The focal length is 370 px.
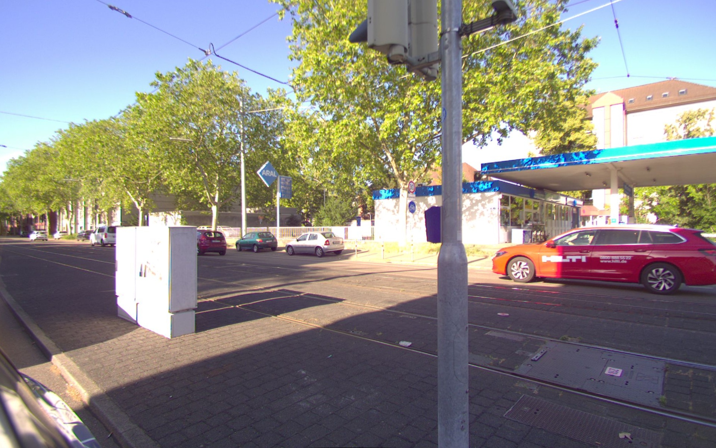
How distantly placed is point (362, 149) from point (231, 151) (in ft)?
60.6

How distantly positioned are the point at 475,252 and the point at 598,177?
1350cm

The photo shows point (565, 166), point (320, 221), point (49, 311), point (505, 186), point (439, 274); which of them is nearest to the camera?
point (49, 311)

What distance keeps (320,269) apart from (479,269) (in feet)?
21.0

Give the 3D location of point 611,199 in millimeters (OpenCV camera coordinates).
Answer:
(34251, -3021, 49181)

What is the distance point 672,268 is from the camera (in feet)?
25.0

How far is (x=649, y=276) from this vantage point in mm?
7852

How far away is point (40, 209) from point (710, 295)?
98.6m

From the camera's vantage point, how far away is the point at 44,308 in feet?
22.1

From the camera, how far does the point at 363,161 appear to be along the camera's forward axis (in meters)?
24.8

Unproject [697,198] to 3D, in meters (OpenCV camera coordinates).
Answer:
(32.90, -2.22, 35.48)

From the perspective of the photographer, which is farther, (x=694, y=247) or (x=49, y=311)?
(x=694, y=247)

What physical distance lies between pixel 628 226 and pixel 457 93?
857 cm

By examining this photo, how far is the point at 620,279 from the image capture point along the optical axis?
27.0ft

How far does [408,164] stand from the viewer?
20272 mm

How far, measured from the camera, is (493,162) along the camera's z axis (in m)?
22.7

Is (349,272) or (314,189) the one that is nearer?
(349,272)

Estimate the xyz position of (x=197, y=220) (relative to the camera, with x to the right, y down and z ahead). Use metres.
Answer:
(-19.45, -0.28, 46.68)

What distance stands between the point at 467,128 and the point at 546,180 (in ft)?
92.8

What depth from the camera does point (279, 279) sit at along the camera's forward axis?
1021cm

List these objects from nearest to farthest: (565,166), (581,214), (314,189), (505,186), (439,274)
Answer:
(439,274)
(565,166)
(505,186)
(581,214)
(314,189)

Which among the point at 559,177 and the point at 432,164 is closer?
the point at 432,164

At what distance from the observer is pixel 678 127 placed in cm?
4450
